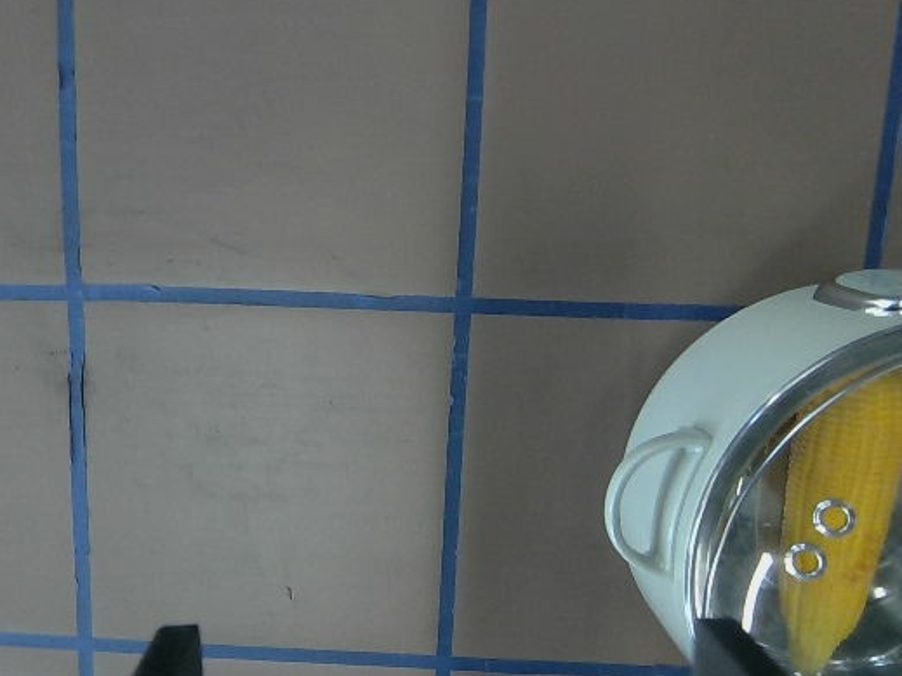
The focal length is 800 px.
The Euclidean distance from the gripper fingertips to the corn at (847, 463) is 0.33 m.
